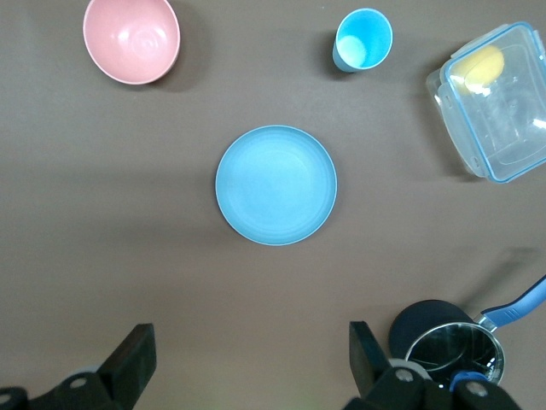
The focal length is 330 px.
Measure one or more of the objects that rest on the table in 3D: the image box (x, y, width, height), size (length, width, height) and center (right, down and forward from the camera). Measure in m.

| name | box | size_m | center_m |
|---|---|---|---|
| blue cup | [333, 9, 60, 64] | [0.084, 0.076, 0.059] | [0.129, -0.237, 0.492] |

